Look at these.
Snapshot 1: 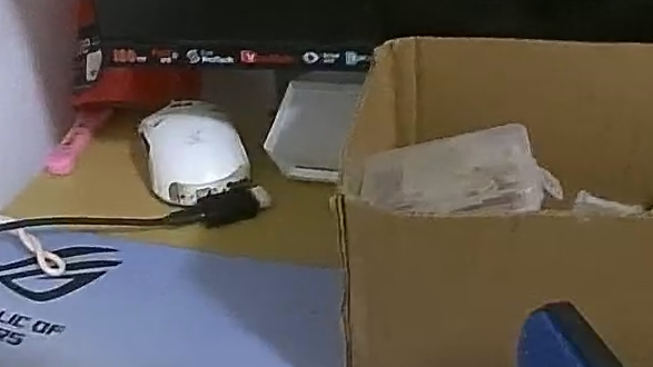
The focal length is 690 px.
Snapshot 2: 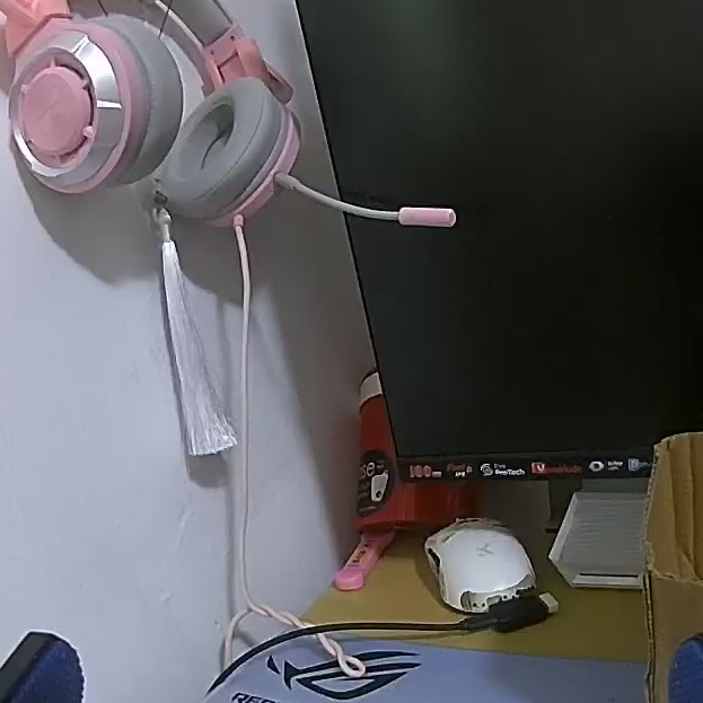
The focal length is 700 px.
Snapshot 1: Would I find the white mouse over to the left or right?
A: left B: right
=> A
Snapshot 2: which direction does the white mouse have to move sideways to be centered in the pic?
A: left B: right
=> A
